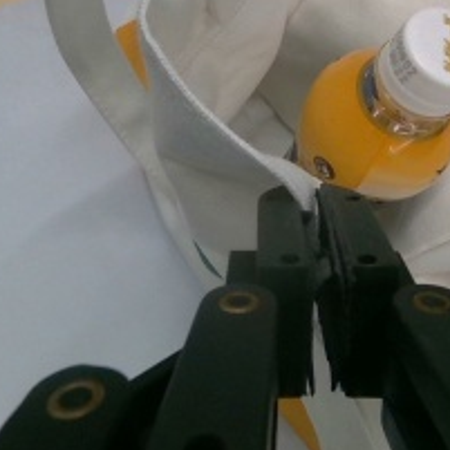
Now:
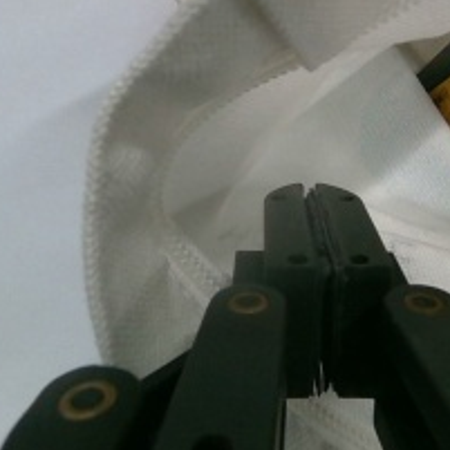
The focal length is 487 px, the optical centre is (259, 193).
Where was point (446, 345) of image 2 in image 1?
on the gripper
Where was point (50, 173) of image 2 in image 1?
[24, 247]
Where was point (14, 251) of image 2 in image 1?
[0, 305]
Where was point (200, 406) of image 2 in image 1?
on the gripper
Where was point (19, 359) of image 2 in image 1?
[6, 380]
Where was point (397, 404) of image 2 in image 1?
on the gripper
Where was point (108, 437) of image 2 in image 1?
on the gripper
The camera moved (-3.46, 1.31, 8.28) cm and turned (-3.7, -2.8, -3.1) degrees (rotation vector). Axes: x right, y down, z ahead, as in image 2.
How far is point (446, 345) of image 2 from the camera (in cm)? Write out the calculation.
In image 1: it moves with the camera, so can't triangulate
Depth by eye ≈ 6.2 cm
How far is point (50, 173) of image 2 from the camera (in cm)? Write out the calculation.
In image 1: (24, 247)
Lens distortion: small
With the camera's turn undone = (24, 247) rotated by (3.7, 2.8, 3.1) degrees = (52, 203)
Disparity in y = 203 − 173 = 30 px
Pixels from centre = 203 − 193 = 10 px
Depth = (focal length × move down − pixels from centre × move ahead) / disparity = (487 × 1.31 − 10 × 8.28) / 30 = (637.97 − 82.8) / 30 = 555.17 / 30 = 18.5 cm
